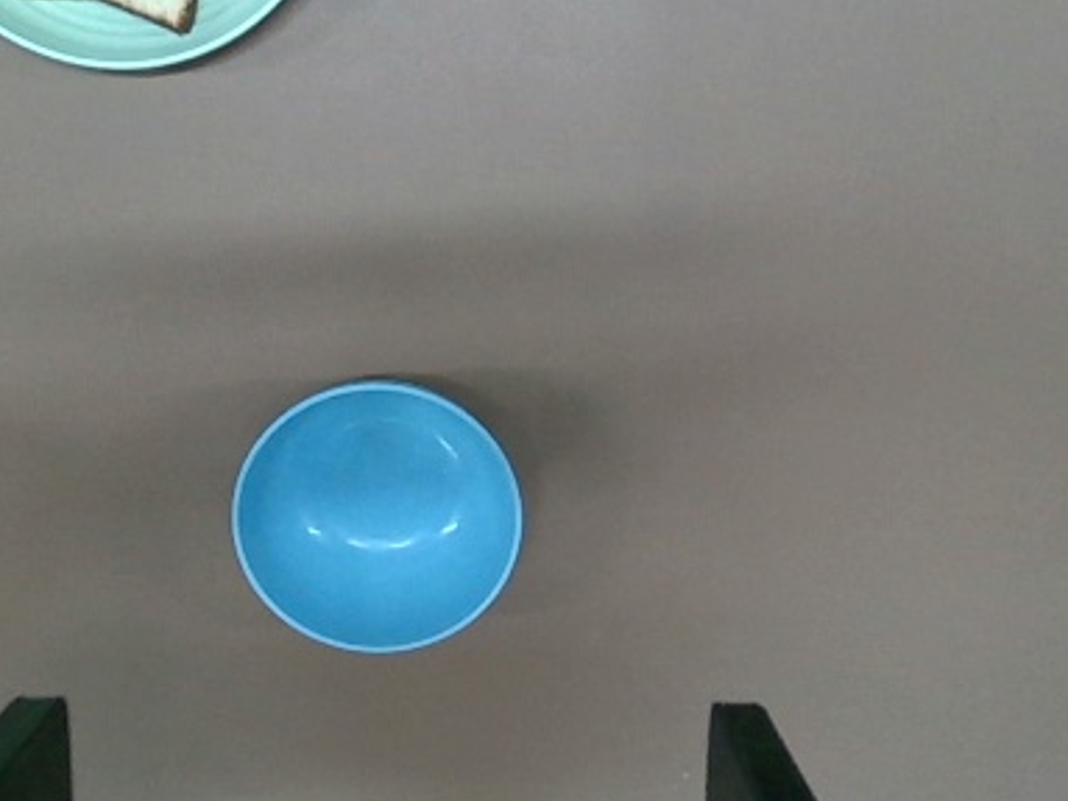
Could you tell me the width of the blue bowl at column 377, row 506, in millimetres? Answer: ~136 millimetres
